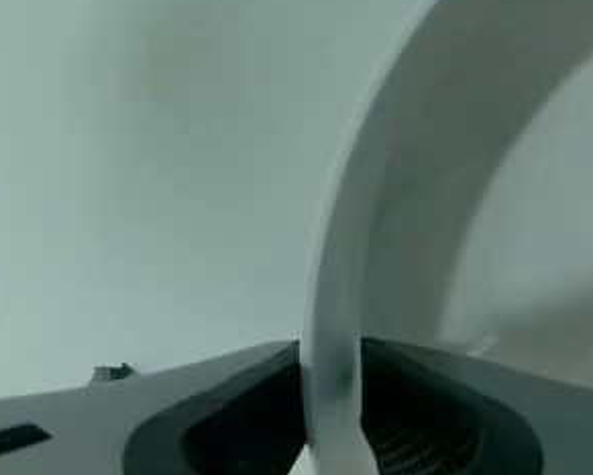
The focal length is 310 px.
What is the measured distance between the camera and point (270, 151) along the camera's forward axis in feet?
0.68

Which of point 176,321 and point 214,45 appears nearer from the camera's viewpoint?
point 214,45

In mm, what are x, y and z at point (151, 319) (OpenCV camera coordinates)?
(-149, 86, 309)

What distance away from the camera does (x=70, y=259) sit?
31.7cm

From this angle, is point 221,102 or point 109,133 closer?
point 221,102

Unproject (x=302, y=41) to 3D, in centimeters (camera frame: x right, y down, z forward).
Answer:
(0.1, -12.5, 17.4)

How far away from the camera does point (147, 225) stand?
0.26 metres

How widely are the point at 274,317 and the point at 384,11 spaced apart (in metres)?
0.24

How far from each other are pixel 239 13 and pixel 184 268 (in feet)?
0.68

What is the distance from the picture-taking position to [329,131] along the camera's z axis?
0.19 meters

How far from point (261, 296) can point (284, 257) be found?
0.142ft

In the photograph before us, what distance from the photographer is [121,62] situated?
213mm

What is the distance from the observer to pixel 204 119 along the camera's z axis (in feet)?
0.70

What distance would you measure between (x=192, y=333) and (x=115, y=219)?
0.13m

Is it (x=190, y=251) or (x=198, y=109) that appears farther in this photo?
(x=190, y=251)

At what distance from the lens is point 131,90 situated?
220 mm

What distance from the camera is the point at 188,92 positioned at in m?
0.21

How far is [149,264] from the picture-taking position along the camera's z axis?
0.28m

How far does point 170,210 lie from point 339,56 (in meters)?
0.18

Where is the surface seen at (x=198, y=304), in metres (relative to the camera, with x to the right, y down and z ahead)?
(-0.089, 0.062, 0.281)

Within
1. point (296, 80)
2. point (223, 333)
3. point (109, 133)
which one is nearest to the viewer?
point (296, 80)

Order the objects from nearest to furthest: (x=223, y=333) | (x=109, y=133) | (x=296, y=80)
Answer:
(x=296, y=80) → (x=109, y=133) → (x=223, y=333)

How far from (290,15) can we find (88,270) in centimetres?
31.9
